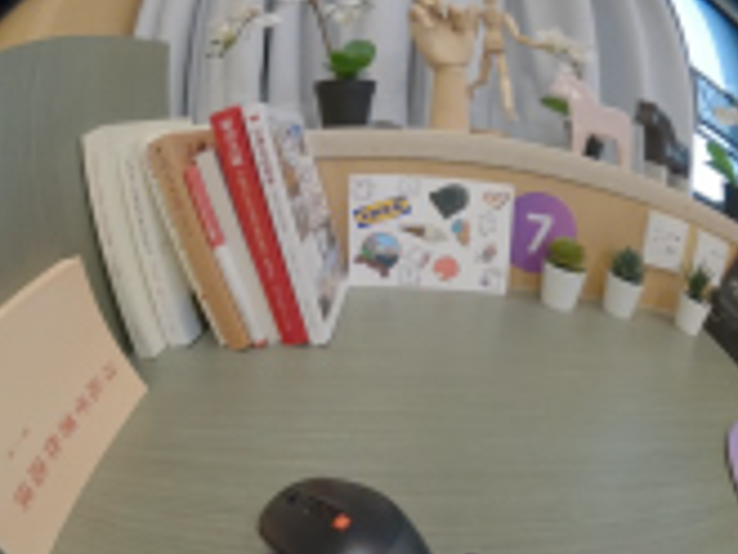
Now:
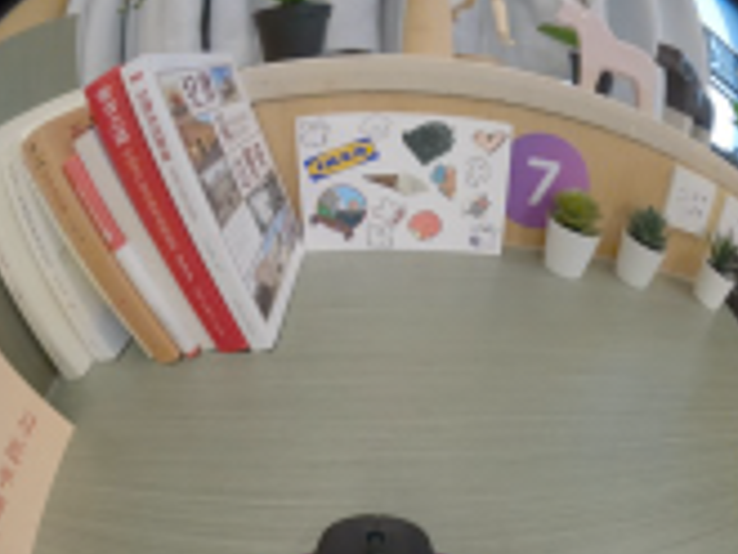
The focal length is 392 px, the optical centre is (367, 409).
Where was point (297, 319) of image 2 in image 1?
[345, 328]
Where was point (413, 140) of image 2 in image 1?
[437, 199]
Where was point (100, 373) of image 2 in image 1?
[172, 355]
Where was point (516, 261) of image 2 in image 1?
[518, 298]
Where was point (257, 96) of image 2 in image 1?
[318, 154]
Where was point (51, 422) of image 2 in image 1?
[128, 378]
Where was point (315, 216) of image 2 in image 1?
[359, 257]
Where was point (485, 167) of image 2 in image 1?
[493, 221]
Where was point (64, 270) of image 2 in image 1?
[161, 260]
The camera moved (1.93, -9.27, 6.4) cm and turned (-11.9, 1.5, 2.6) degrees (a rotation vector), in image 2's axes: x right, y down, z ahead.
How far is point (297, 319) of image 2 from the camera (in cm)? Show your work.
Match in image 1: (345, 328)
Lens distortion: small
Without the rotation = (345, 328) rotated by (11.9, -1.5, -2.6) degrees = (327, 239)
Shift in y = 239 - 319 = -80 px
Pixels from centre = 239 - 409 = -170 px
Depth = (focal length * move down - pixels from centre * move ahead) / shift = (392 * (-9.27) - (-170) * 6.4) / (-80) = (-3633.84 - (-1088)) / (-80) = -2545.84 / (-80) = 31.8 cm
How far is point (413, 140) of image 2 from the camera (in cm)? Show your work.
Match in image 1: (437, 199)
Lens distortion: too large to triangulate
Depth ≈ 30.8 cm
